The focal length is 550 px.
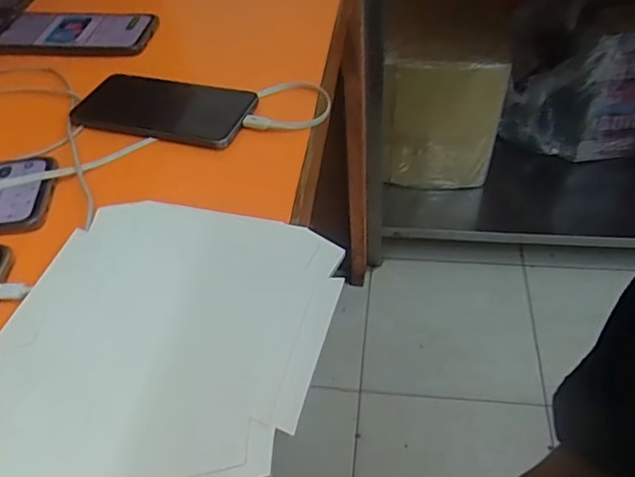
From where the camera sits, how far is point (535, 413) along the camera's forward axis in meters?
1.096

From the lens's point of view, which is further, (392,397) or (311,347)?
(392,397)

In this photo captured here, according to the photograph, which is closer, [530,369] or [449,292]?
[530,369]

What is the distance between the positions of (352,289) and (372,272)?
0.078 m

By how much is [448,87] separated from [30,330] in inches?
40.24

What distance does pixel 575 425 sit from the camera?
1.386 feet

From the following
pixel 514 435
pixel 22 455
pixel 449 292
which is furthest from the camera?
pixel 449 292

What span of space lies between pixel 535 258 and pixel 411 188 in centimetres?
34.9

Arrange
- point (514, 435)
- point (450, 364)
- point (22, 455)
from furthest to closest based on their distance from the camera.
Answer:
point (450, 364) → point (514, 435) → point (22, 455)

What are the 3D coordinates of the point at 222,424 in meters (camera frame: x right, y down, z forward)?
(-0.051, 0.100, 0.298)

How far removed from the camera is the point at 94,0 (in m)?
0.942

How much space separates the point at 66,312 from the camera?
35.5 centimetres

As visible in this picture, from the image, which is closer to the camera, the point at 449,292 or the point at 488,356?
the point at 488,356

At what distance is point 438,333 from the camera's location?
126.2 centimetres

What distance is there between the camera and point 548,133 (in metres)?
1.324

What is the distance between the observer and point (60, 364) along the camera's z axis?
1.084ft

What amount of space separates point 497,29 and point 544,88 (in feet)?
0.656

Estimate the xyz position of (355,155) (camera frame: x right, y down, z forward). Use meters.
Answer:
(0.075, -0.163, 1.089)

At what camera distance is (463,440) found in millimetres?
1089

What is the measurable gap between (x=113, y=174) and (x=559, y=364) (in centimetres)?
103.2

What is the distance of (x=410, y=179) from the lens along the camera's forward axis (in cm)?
134.9

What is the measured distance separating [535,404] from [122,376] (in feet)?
3.255

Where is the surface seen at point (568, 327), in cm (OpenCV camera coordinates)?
(55.8, 19.7, 122.6)
